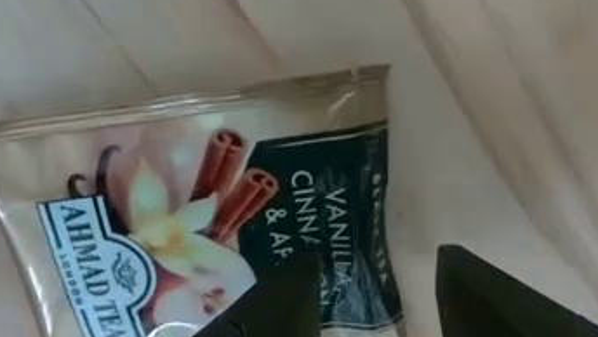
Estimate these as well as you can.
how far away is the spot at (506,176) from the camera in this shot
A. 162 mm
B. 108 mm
B
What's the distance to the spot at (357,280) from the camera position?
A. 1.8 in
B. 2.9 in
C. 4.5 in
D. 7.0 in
C
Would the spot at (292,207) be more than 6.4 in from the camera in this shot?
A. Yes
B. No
B
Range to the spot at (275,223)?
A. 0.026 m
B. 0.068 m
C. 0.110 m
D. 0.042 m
C
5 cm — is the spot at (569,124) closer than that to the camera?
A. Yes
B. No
B
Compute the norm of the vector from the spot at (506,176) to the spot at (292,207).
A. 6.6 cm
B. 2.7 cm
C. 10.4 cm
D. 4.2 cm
D
